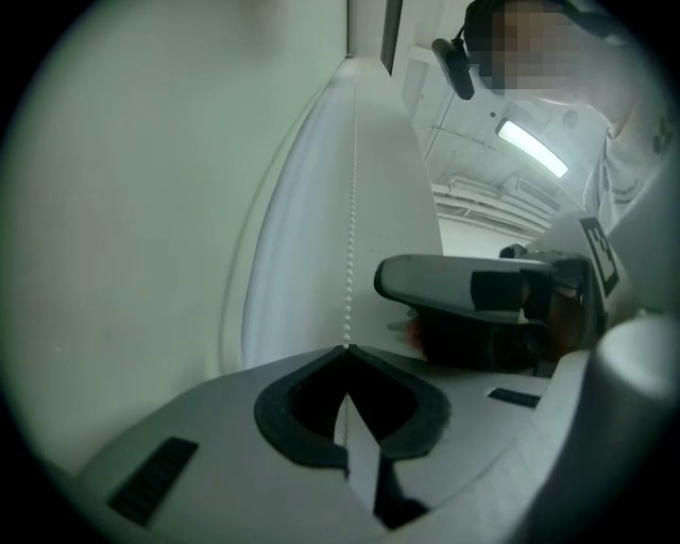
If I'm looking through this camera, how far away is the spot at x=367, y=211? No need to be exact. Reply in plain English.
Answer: Depth: 7 in.
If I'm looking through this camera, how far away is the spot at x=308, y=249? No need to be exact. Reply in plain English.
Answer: Depth: 7 in.
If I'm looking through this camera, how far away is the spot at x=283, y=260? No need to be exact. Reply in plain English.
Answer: Depth: 7 in.
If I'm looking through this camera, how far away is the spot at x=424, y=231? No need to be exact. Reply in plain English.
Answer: Depth: 7 in.
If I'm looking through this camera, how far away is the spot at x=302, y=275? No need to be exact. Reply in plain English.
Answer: Depth: 7 in.
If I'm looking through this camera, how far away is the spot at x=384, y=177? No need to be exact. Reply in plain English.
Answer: Depth: 8 in.
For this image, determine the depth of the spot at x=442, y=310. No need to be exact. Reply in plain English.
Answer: The spot at x=442, y=310 sits about 3 in away.
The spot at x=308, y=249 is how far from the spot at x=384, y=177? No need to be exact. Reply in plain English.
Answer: That's roughly 6 in.
